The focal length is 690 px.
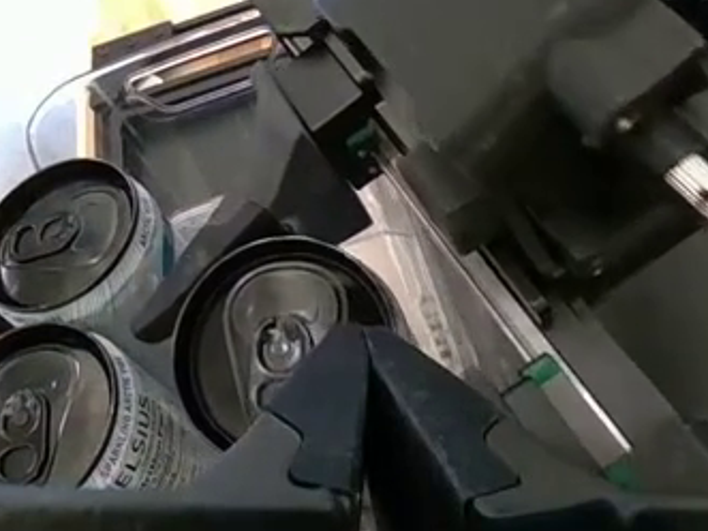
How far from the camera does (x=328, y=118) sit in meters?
0.17

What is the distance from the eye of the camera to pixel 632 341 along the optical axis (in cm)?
31.9

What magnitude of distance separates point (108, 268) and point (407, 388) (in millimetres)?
135

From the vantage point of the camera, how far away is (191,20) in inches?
18.61

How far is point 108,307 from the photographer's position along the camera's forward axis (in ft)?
0.62

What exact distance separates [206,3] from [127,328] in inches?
14.51

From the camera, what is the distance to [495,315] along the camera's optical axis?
0.558 feet

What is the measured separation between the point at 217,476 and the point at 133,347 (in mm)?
139

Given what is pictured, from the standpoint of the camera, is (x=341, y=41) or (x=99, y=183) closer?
(x=341, y=41)

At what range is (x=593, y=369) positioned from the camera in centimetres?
15.1

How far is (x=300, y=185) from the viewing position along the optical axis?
188 mm

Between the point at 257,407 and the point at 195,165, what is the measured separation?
0.931 ft

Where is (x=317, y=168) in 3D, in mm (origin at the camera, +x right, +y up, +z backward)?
(-10, 26, -187)

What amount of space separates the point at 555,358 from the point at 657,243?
3.4 centimetres

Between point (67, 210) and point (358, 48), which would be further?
point (67, 210)

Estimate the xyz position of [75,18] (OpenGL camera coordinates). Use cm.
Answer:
(-82.6, 73.3, -196.4)

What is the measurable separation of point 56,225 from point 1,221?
0.071ft

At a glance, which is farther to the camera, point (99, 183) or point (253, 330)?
point (99, 183)

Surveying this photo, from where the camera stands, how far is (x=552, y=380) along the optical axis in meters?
0.14

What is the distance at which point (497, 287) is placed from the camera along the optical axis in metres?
0.17

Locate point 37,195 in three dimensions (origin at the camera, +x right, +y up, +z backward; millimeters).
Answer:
(-102, 22, -214)
